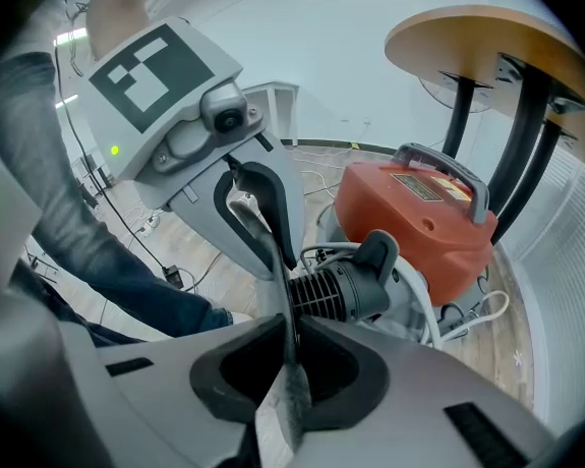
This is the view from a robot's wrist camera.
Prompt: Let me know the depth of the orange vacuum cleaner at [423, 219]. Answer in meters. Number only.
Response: 0.103

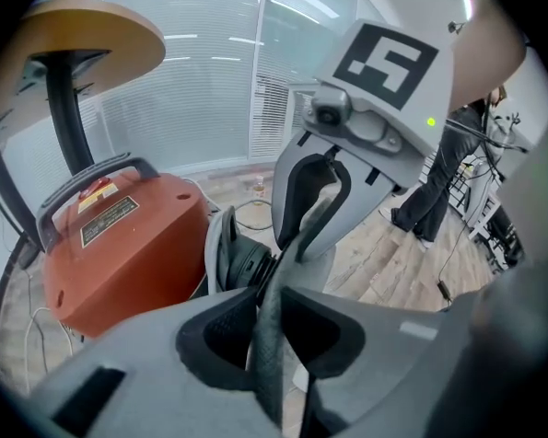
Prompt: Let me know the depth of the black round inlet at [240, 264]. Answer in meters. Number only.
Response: 0.112

